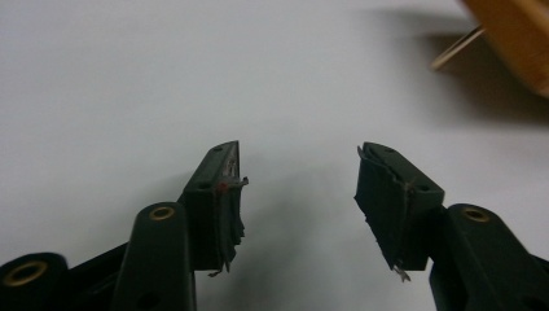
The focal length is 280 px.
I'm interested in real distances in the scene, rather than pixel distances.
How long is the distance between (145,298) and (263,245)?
0.074 metres

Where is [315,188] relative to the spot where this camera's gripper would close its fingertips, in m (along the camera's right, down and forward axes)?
(0.010, 0.008, 0.023)

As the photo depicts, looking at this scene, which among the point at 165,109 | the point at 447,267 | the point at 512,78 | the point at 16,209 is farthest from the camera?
the point at 512,78

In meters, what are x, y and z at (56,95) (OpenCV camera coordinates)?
(-0.116, -0.032, 0.148)

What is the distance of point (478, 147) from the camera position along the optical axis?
6.54 inches

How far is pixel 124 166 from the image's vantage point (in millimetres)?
130

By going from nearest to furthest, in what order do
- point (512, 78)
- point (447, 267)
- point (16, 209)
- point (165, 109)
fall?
point (447, 267)
point (16, 209)
point (165, 109)
point (512, 78)

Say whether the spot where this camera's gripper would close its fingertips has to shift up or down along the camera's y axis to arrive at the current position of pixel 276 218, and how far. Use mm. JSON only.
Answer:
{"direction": "down", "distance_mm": 21}

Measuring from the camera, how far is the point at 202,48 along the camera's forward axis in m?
0.183

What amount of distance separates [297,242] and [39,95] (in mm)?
152

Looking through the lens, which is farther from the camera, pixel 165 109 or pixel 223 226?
pixel 165 109

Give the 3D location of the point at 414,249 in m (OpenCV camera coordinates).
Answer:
(0.038, 0.025, 0.075)

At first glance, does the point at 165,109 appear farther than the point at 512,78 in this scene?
No

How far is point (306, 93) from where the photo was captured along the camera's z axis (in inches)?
6.76

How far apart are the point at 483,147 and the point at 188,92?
0.177m

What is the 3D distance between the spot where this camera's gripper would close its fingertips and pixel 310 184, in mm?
26

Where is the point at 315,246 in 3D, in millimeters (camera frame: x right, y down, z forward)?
(17, 39, 121)

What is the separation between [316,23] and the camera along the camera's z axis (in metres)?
0.215

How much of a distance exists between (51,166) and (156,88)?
0.064m

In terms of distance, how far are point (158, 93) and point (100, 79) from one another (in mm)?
34

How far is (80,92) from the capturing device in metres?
0.151

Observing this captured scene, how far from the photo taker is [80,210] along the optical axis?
116 mm

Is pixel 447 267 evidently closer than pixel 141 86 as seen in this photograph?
Yes

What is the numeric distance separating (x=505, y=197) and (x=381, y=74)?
10.2 centimetres

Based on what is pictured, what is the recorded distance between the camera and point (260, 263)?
11.4 centimetres

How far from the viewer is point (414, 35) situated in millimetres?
224

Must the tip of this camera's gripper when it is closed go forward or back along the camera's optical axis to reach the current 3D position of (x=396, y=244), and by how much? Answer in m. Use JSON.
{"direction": "back", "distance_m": 0.037}
